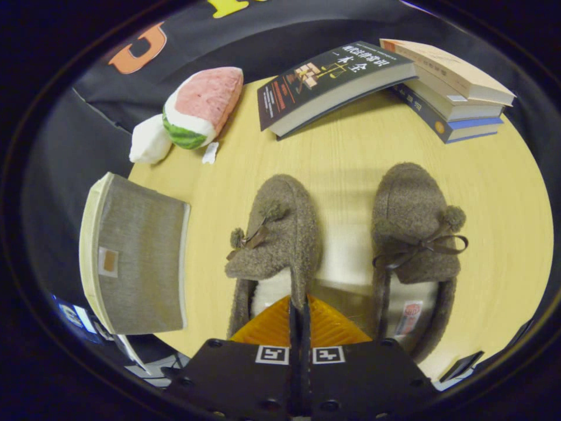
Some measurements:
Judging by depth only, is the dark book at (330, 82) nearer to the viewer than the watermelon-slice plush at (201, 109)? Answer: Yes.
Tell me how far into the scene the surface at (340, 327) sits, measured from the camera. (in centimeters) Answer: Around 8.5 cm.
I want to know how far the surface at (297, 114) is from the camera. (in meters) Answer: Around 0.245 m.
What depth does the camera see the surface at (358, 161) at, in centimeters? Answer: Around 23.1 cm.
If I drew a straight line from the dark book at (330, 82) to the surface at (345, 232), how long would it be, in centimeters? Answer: Around 24.4 cm.
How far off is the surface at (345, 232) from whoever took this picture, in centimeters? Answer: Around 20.7 cm.
